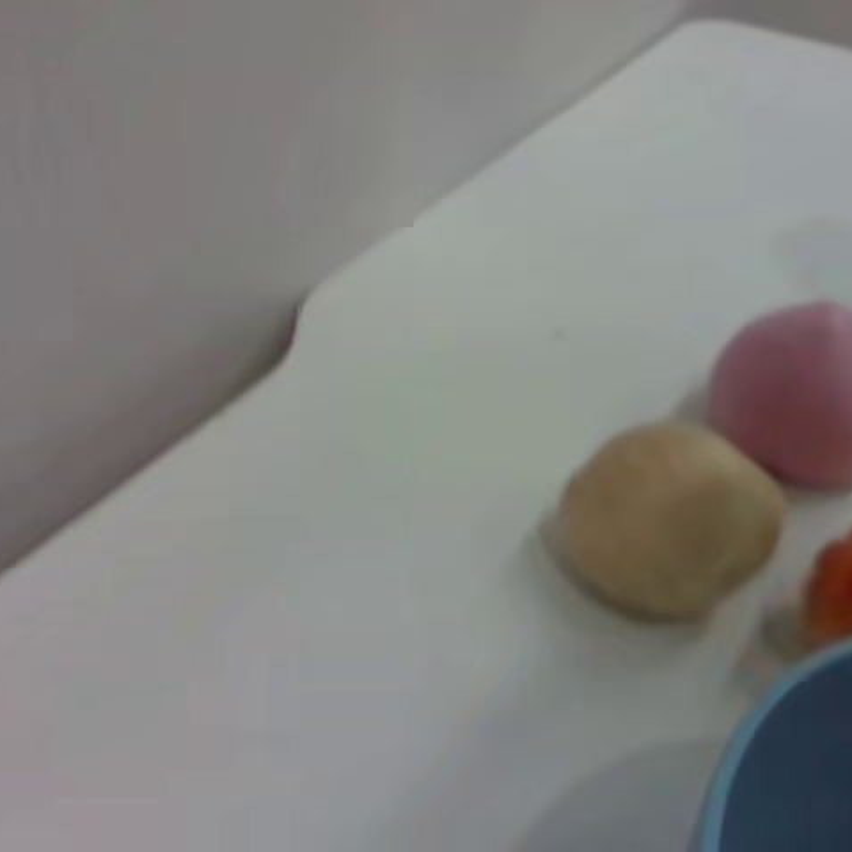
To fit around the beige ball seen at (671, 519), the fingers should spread 5.5 centimetres.
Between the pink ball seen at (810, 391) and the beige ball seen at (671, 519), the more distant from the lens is the pink ball.
